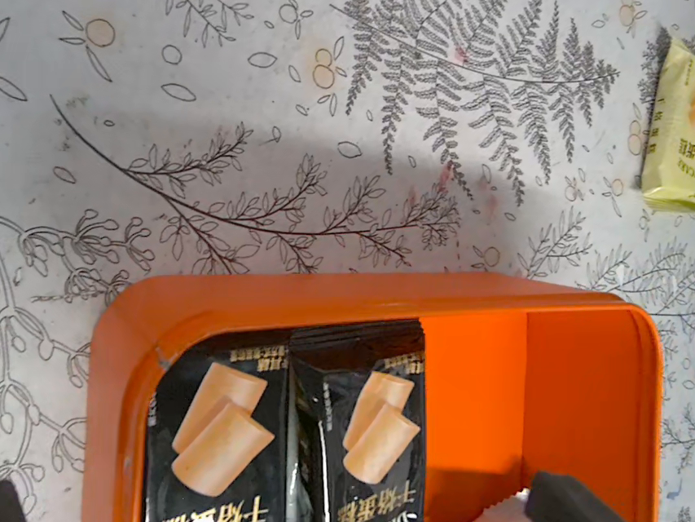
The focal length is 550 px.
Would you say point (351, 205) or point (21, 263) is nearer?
point (21, 263)

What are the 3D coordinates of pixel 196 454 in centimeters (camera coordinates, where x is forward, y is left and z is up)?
(14.9, 4.1, -4.8)

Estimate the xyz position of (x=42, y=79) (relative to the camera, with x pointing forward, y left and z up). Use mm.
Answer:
(143, 89, 49)

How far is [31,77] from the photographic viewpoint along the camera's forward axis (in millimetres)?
141

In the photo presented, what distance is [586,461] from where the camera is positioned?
0.822 ft

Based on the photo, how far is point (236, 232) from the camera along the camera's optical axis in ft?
0.603

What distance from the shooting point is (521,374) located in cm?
26.6

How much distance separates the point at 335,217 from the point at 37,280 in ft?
0.340

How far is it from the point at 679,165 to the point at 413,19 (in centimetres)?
16.3

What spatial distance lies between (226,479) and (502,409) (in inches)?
5.65

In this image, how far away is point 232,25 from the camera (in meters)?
0.173

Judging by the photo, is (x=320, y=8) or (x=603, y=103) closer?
(x=320, y=8)

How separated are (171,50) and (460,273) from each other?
0.470 ft

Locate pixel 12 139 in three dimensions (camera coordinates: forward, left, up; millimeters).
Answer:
(140, 96, 32)

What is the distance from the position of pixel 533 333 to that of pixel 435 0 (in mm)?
141

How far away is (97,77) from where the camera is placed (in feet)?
0.496

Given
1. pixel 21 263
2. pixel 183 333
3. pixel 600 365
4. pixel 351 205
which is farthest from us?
pixel 600 365

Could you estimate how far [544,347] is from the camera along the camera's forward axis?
25.8 cm

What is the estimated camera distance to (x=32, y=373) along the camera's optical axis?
0.152 m

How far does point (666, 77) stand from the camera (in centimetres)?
29.7

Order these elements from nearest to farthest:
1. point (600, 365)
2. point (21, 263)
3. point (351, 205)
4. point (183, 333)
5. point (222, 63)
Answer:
1. point (183, 333)
2. point (21, 263)
3. point (222, 63)
4. point (351, 205)
5. point (600, 365)

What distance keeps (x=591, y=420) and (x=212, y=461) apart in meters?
0.160

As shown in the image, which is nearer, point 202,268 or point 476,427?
point 202,268
